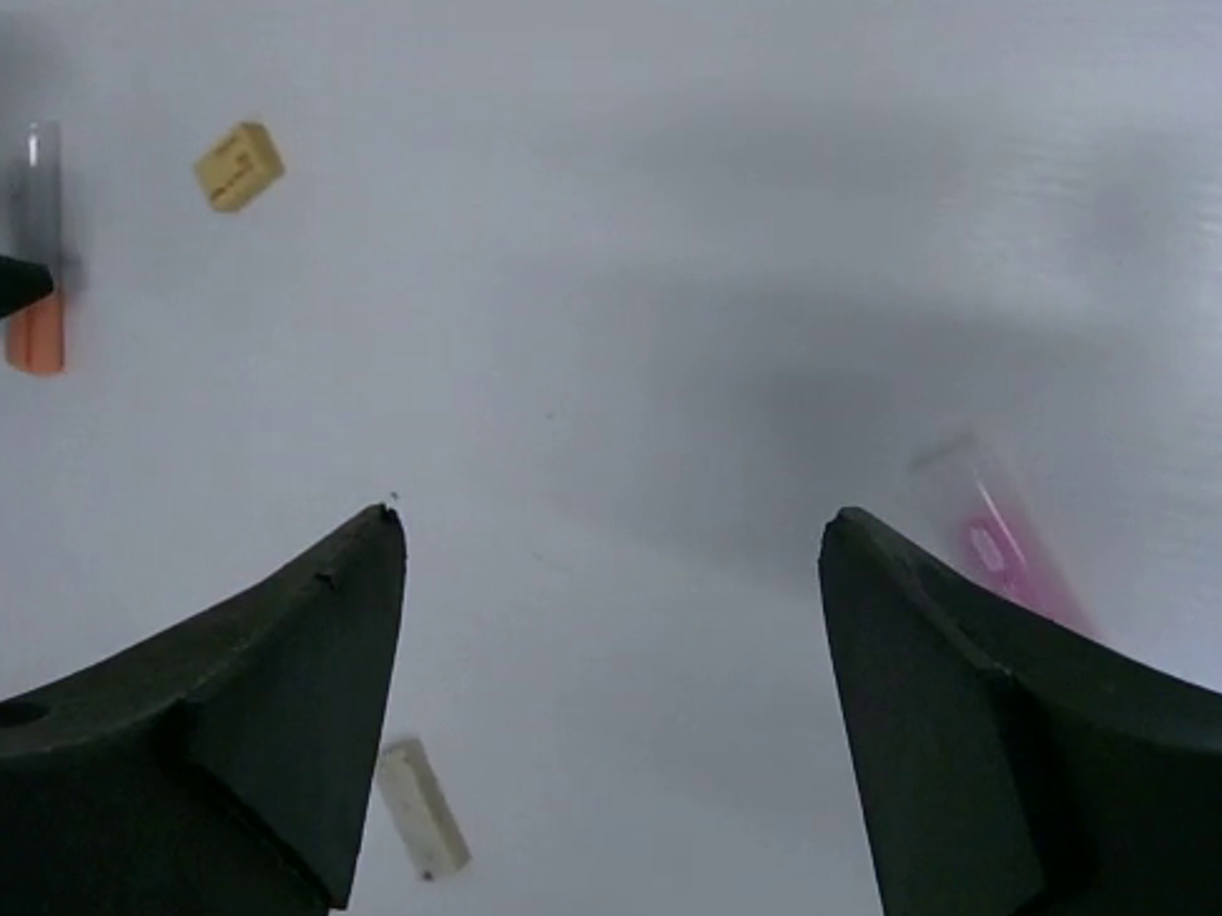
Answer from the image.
From this photo, how wide is the tan block near (239, 169) in inches?
1.4
How far away does the eraser near (417, 804) sit from the point where this was shot in inches?
15.4
